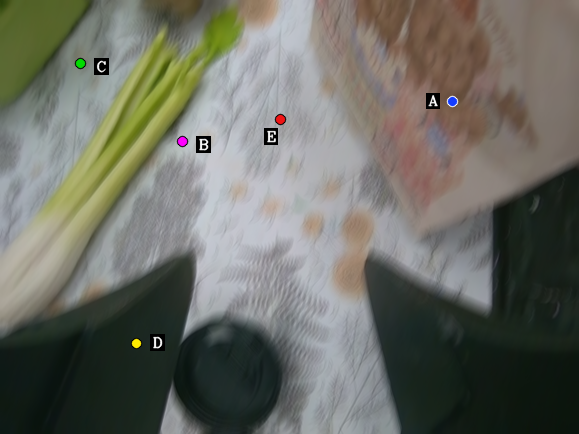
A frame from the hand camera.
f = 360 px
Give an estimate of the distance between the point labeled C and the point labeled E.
About 23 cm
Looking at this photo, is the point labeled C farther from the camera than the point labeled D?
Yes
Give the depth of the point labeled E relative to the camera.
About 34 cm
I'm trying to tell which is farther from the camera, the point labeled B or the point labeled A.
The point labeled B
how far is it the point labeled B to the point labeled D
About 28 cm
